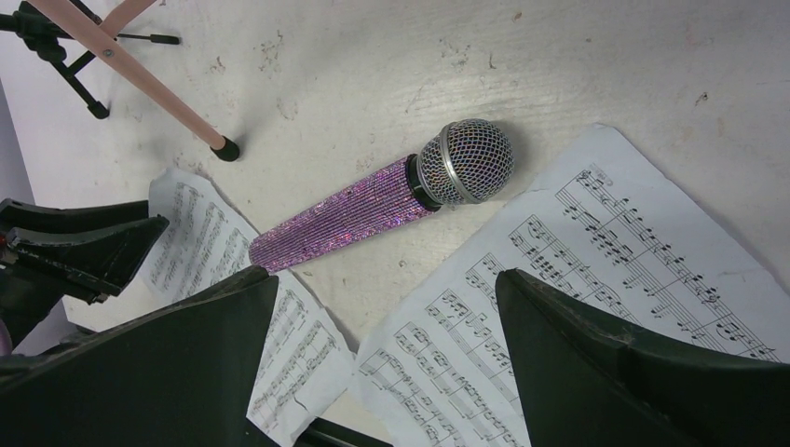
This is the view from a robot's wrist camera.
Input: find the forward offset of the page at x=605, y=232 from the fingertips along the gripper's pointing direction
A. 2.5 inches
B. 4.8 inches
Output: A
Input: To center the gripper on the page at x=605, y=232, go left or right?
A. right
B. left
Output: A
